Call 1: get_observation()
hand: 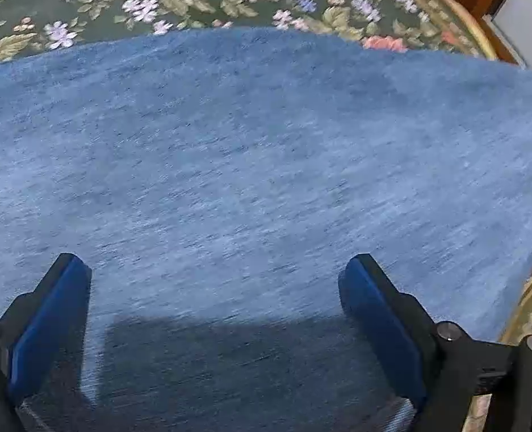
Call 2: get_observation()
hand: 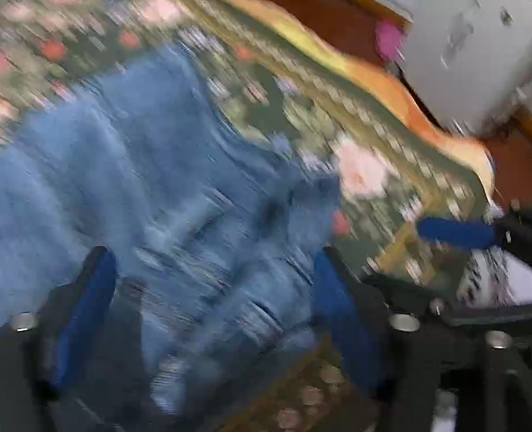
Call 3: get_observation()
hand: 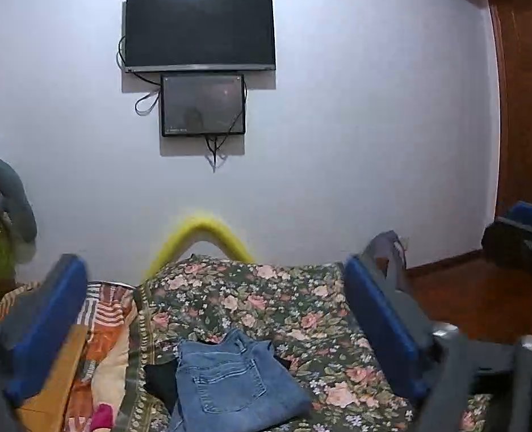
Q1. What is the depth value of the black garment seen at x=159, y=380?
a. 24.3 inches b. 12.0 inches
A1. a.

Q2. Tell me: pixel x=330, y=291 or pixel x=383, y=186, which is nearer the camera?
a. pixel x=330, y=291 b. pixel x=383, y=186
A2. a.

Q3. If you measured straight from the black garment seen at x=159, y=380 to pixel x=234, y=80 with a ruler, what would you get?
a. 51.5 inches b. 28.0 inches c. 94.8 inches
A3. a.

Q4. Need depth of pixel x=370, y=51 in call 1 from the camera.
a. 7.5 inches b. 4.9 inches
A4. a.

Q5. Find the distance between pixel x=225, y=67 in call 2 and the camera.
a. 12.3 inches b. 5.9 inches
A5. a.

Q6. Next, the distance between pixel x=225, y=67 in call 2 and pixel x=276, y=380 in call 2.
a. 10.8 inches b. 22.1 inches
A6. a.

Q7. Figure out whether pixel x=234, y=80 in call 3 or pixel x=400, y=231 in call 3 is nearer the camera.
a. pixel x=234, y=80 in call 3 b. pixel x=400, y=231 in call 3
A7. a.

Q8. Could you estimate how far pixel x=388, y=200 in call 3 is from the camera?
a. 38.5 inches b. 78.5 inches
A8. b.

